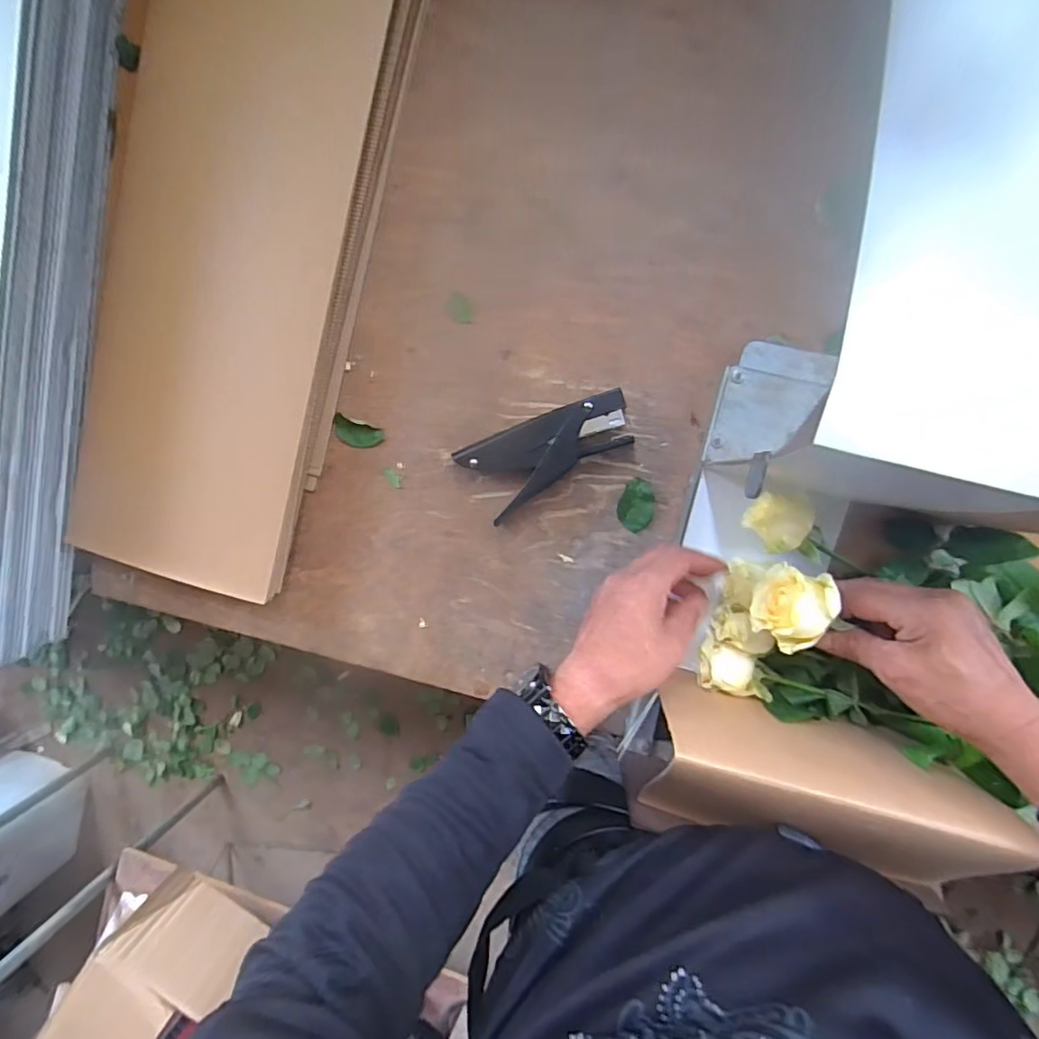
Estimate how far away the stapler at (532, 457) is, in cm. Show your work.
Opposite edges: (481, 474), (619, 388)
Physical size ≈ 14.3 cm
Apparent size = sqrt((619 - 481)^2 + (474 - 388)^2) = 163 px
Focal length ≈ 570 px
Distance from the camera = focal length * physical size / apparent size = 570 * 14.3 / 163 = 50.0 cm
